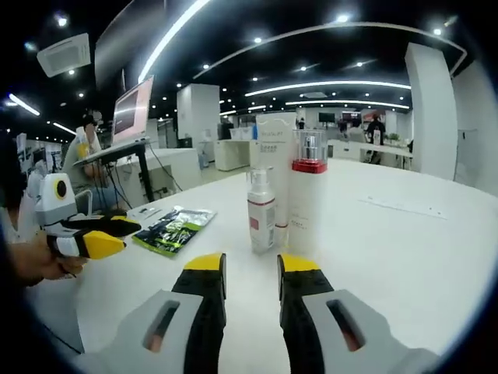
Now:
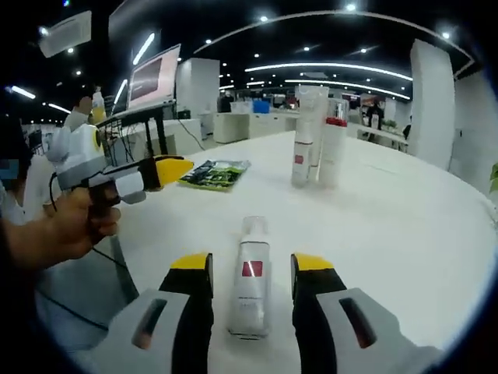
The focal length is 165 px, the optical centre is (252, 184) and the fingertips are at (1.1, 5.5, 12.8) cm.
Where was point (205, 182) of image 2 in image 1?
[158, 243]
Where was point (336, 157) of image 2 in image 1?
[309, 213]
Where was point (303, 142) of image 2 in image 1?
[256, 202]
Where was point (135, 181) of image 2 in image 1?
[71, 245]
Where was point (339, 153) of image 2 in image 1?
[314, 207]
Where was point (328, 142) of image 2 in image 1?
[296, 195]
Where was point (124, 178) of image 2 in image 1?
[63, 240]
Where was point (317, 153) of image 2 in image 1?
[285, 210]
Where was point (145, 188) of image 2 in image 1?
[81, 254]
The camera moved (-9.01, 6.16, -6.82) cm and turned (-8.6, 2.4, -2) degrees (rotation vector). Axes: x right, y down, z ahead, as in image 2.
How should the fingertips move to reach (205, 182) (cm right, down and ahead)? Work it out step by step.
Same point in image 1: (158, 243)
Lens distortion: too large to triangulate
Estimated depth: about 31.4 cm
Right of the camera = (x - centre x) * depth / focal length = (205 - 252) * 31.4 / 165 = -8.9 cm
Down from the camera = (y - centre y) * depth / focal length = (182 - 184) * 31.4 / 165 = -0.4 cm
Offset = (right, down, depth) - fingertips = (-8.9, -0.4, 31.4) - (1.1, 5.5, 12.8) = (-10.0, -5.9, 18.6) cm
Would closing now pinch that exact spot? no
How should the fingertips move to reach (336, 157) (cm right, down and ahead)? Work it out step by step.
Same point in image 1: (309, 213)
Lens distortion: too large to triangulate
Estimated depth: about 26.4 cm
Right of the camera: about 15.0 cm
Down from the camera: about -4.8 cm
Offset = (right, down, depth) - fingertips = (15.0, -4.8, 26.4) - (1.1, 5.5, 12.8) = (13.9, -10.3, 13.6) cm
Would closing now pinch that exact spot? no
